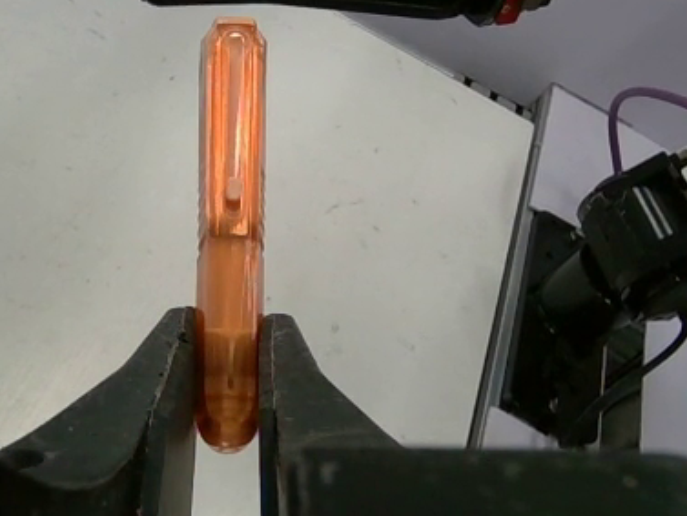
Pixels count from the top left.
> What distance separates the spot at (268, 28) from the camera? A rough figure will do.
0.63m
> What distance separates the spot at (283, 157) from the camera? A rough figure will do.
0.55m
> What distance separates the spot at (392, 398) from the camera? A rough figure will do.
0.47m
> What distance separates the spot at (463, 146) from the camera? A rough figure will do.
0.65m
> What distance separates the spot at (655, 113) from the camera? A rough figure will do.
0.75m
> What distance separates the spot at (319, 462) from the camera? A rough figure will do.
0.04m
